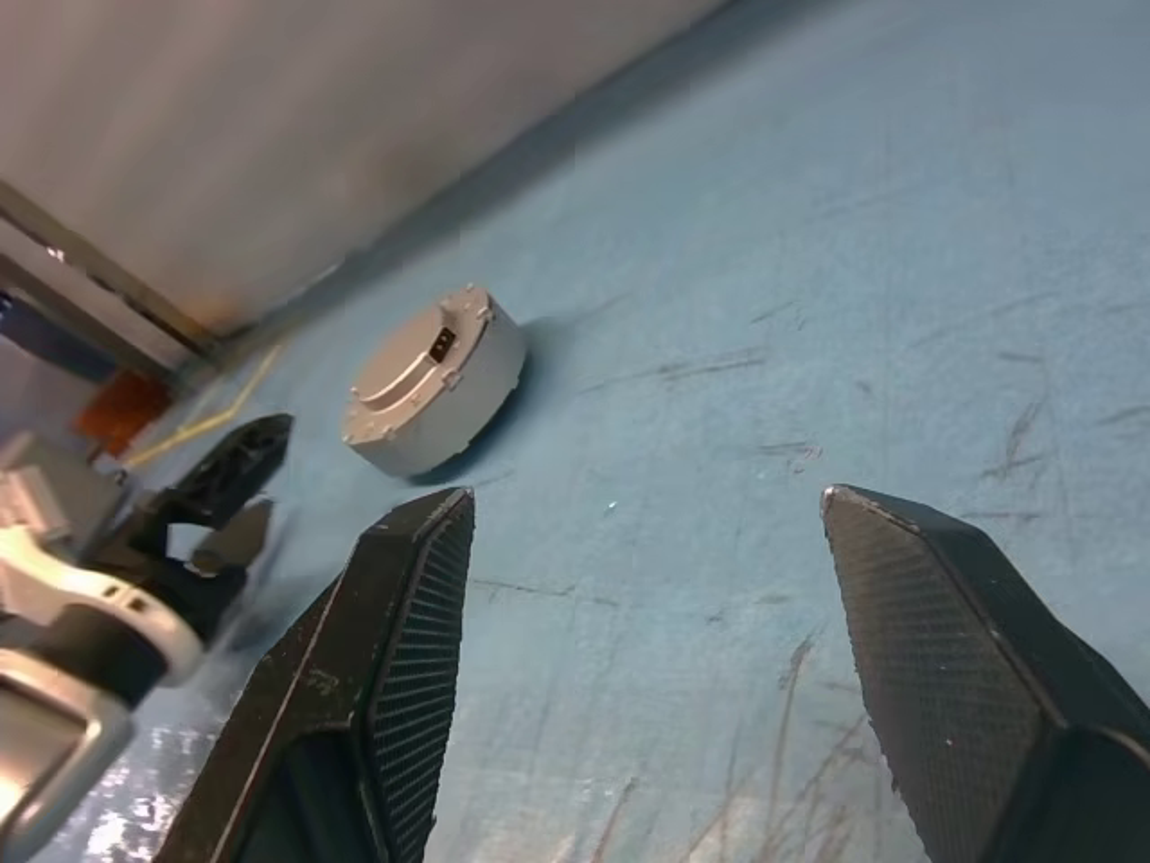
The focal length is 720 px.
[INFO] width of the lid in scene (mm): 88
[INFO] the lid depth value (mm): 304
